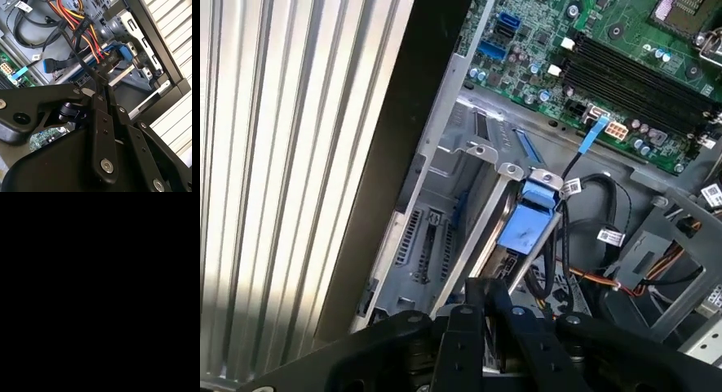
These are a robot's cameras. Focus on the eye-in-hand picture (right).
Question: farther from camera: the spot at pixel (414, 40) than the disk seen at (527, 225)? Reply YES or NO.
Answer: NO

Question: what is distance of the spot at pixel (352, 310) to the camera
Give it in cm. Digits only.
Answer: 18.2

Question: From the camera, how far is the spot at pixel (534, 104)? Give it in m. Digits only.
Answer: 0.285

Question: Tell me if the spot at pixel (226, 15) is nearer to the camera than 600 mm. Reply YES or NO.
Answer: YES

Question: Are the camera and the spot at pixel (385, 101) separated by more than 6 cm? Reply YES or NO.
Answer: YES

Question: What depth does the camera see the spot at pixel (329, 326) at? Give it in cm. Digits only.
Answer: 18.7

